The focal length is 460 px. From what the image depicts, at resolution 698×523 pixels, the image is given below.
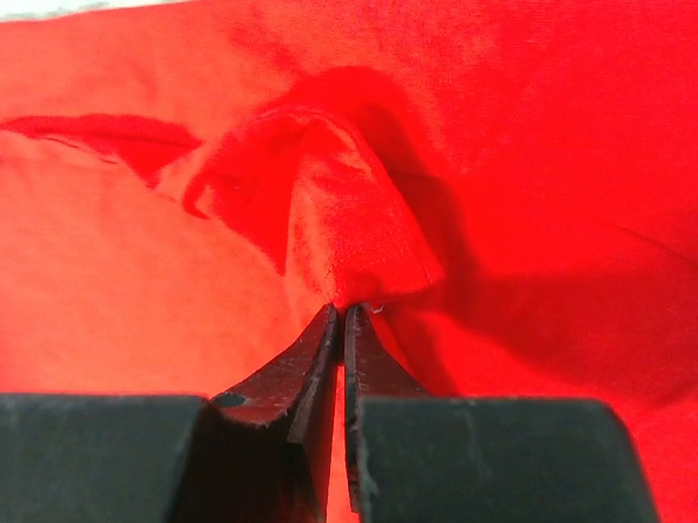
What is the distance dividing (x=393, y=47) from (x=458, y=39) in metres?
0.020

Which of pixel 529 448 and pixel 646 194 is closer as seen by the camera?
pixel 529 448

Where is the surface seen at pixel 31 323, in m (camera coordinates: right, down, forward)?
(-0.227, 0.044, 0.332)

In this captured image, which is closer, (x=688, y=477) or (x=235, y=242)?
(x=688, y=477)

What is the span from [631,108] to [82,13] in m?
0.212

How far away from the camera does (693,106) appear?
9.8 centimetres

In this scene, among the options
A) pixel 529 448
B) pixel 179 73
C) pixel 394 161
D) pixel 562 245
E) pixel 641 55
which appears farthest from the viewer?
pixel 179 73

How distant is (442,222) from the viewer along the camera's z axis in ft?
0.459

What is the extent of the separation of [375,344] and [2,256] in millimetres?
324

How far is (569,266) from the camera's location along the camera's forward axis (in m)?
0.123

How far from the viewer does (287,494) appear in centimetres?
6.1

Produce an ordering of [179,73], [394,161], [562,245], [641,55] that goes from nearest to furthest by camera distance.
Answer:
[641,55]
[562,245]
[394,161]
[179,73]

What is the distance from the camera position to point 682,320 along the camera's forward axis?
0.371 ft

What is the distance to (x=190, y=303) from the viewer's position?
22.6 centimetres

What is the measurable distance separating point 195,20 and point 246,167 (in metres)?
0.056

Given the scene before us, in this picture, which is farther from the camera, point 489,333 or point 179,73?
point 179,73

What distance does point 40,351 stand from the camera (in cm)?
34.0

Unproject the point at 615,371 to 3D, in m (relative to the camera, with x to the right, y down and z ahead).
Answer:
(0.074, 0.031, 0.127)

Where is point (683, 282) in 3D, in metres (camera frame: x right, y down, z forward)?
(0.082, 0.005, 0.110)

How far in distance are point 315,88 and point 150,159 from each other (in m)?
0.087

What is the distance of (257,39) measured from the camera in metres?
0.152

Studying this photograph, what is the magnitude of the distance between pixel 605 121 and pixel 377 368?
0.256ft

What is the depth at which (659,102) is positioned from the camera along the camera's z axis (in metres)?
0.100
